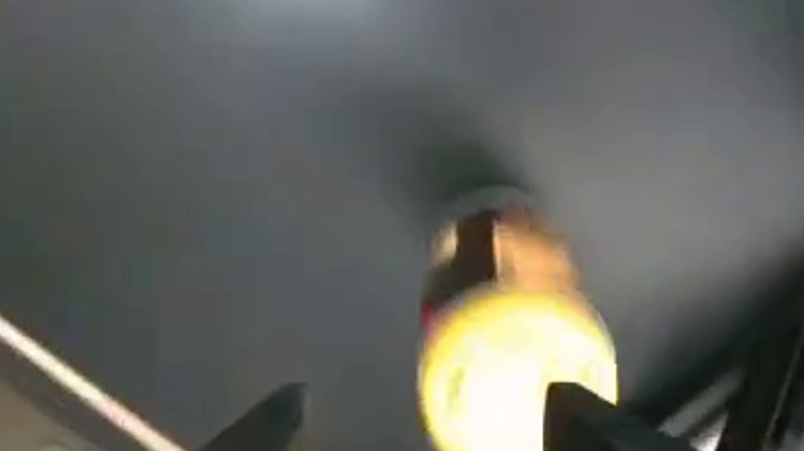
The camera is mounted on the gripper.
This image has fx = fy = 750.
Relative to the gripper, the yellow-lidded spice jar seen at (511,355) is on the right.
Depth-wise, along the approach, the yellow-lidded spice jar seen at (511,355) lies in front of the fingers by 69 millimeters.
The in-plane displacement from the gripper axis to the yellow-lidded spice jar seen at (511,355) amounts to 22 millimeters to the right and 21 millimeters down.
